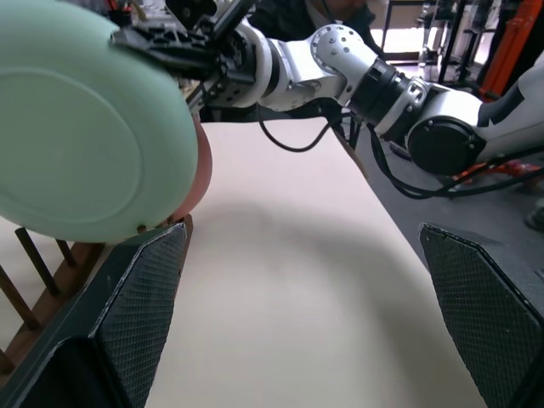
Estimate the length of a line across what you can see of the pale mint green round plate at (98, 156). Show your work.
Actual size ≈ 16.5 cm
Edges: (98, 16), (98, 240)
Apparent size = 240 - 16 = 224 px
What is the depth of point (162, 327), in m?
0.081
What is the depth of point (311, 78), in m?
0.315
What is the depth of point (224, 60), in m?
0.263
